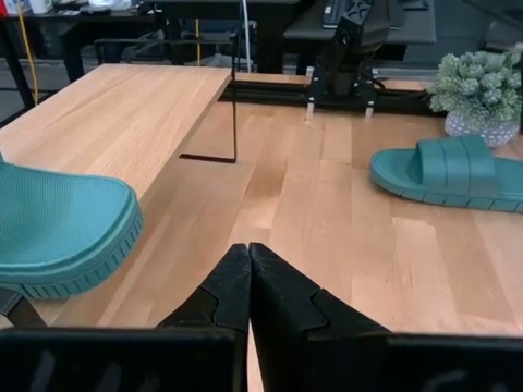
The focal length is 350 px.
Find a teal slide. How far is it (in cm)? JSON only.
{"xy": [448, 173], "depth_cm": 42.6}
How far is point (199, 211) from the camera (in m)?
0.46
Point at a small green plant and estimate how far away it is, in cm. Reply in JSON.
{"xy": [474, 90], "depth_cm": 48.4}
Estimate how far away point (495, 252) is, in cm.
38.3
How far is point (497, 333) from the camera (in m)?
0.31
